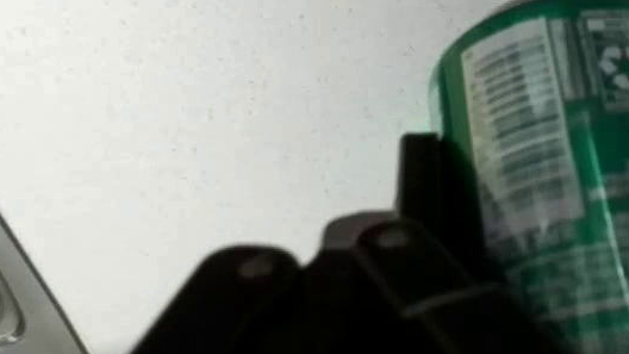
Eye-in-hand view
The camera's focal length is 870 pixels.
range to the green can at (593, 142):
5 inches
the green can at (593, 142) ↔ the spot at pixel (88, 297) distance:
32 inches
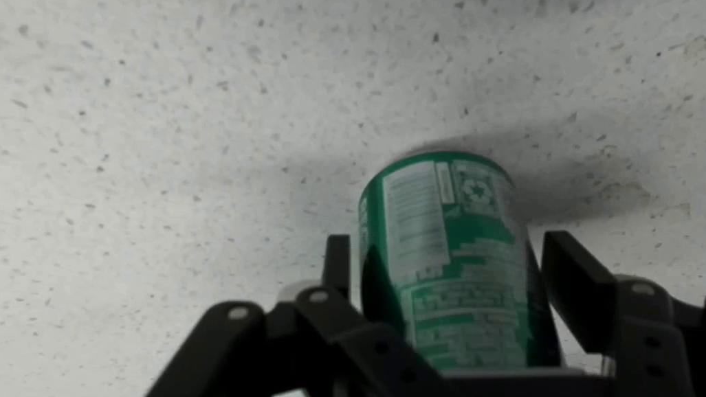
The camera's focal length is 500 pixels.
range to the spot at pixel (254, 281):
9 inches
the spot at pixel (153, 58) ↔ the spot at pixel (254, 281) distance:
4 inches
